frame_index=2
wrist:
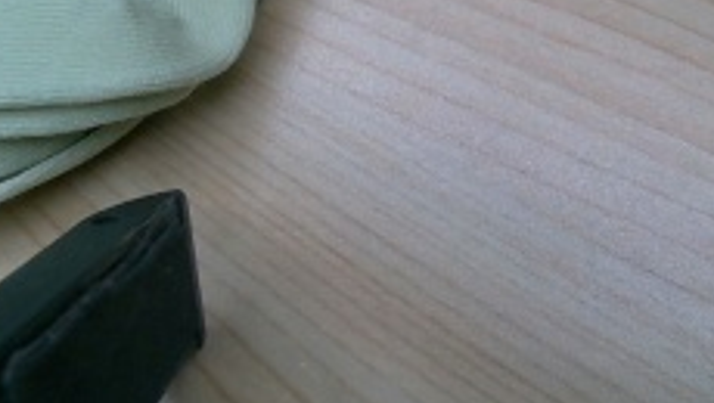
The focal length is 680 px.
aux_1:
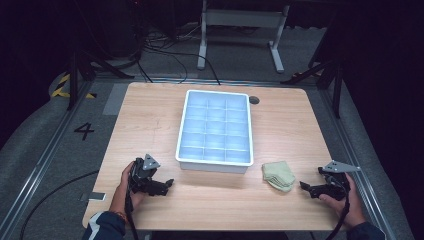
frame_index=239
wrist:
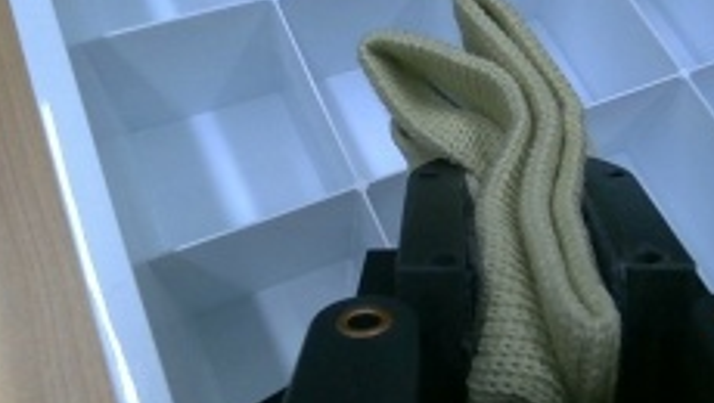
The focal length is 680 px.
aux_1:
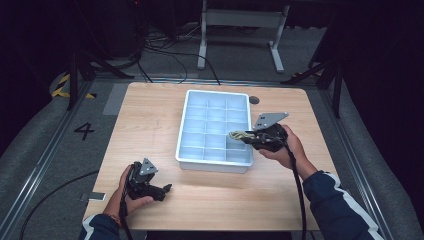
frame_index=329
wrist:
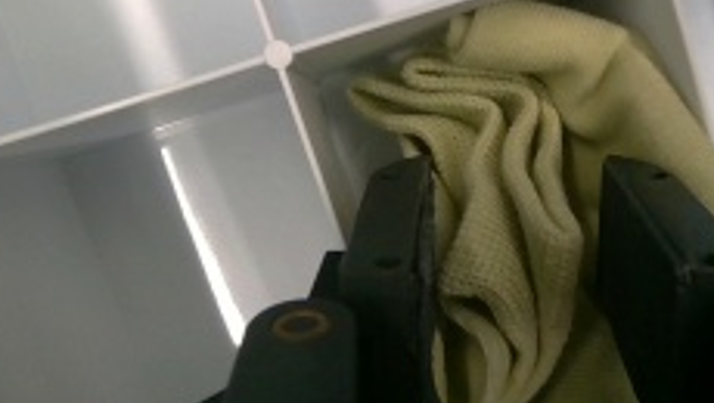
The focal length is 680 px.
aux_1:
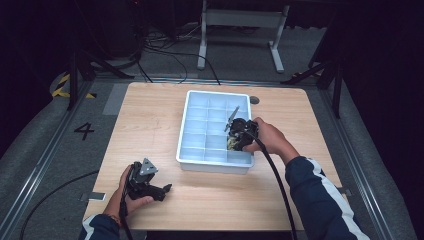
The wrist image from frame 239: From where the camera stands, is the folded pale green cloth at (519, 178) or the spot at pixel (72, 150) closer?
the folded pale green cloth at (519, 178)
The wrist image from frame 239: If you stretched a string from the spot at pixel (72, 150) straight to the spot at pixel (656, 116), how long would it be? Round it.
approximately 0.19 m
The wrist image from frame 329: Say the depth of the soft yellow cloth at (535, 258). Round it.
approximately 0.09 m
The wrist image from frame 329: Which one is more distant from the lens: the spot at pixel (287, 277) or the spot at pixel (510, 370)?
the spot at pixel (287, 277)
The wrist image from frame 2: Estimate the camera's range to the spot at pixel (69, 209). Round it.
approximately 0.12 m
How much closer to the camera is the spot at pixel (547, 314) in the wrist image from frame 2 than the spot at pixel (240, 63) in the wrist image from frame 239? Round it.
0.14 m
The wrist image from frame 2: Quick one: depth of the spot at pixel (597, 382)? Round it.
approximately 0.09 m
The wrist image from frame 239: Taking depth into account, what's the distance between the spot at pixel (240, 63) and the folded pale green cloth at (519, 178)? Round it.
approximately 0.16 m
